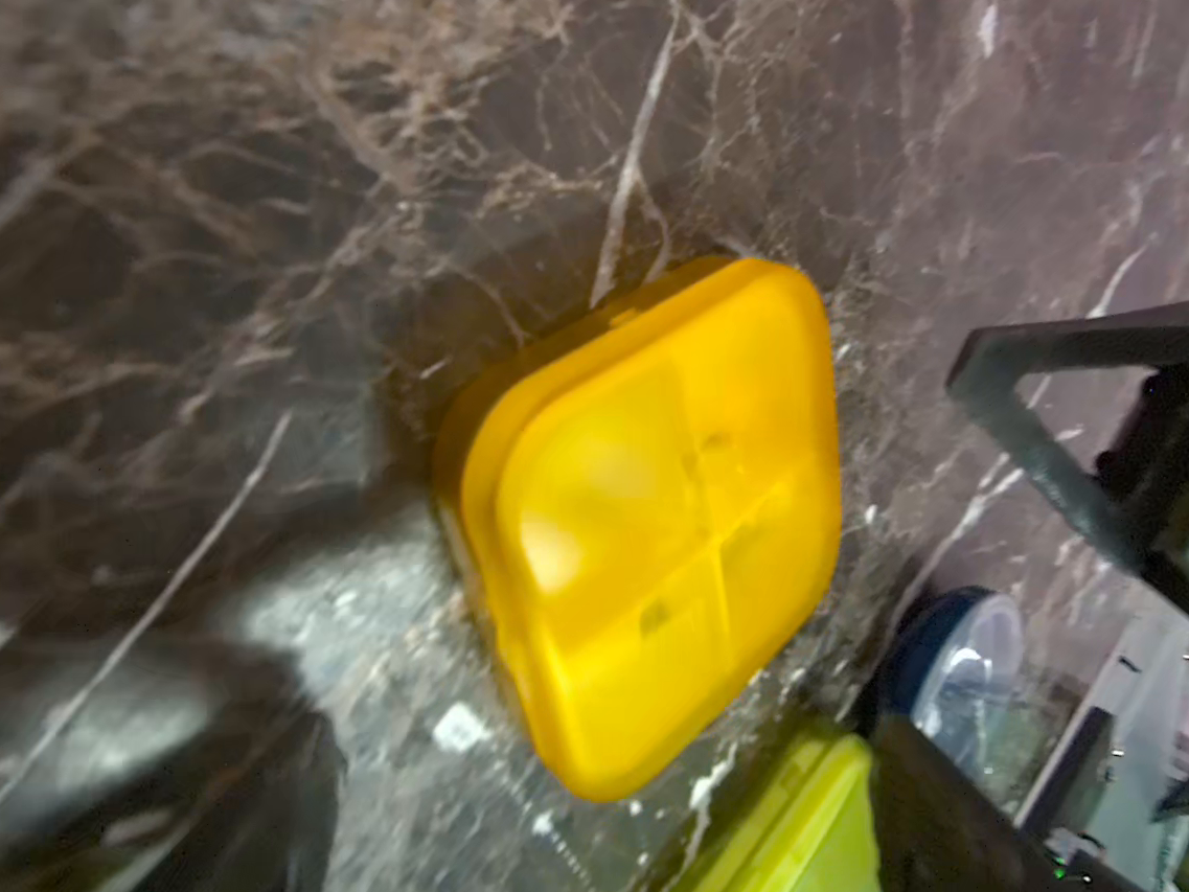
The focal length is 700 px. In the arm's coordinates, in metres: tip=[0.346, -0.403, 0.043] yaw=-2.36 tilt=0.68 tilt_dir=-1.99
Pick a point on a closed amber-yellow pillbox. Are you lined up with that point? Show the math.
Closed amber-yellow pillbox: at (652, 522)
Going straight down, the gripper lands at: (564, 712)
Gap right in the picture ≈ 0.016 m
Gap up in the picture ≈ 0.023 m
Picture right, in the arm's axes = (cos(yaw), sin(yaw)) = (cos(-2.36), sin(-2.36)) = (-0.710, -0.704)
Picture up, in the arm's axes = (-sin(yaw), cos(yaw)) = (0.704, -0.710)
Move = gap right × picture right + gap up × picture up = 0.016 × (-0.710, -0.704) + 0.023 × (0.704, -0.710) = (0.005, -0.028) m
New position = tip + move = (0.346, -0.403) + (0.005, -0.028) = (0.351, -0.431) m
Length of the move = √(0.005² + (-0.028)²) = 0.028 m
Lined up (within 0.02 m)? 0.028 ≥ 0.02, so no
